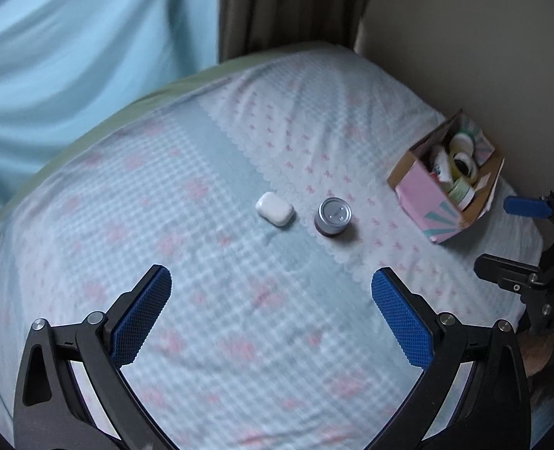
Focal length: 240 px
(1) whats closer to the camera pixel (100, 82) or pixel (357, 375)
Solution: pixel (357, 375)
(2) Say the depth of pixel (277, 334). (Unit: centimetres) Digits only.
Solution: 31.7
(3) Identify the one closer to the camera: pixel (307, 20) or pixel (164, 284).
Solution: pixel (164, 284)
(4) What's the distance to pixel (217, 319) from the camera position in centimetres? Digits only.
Solution: 31.9
(5) Could you tell me how far apart pixel (217, 319) and pixel (357, 375) really are in centimetres? Digits only.
Solution: 22.6
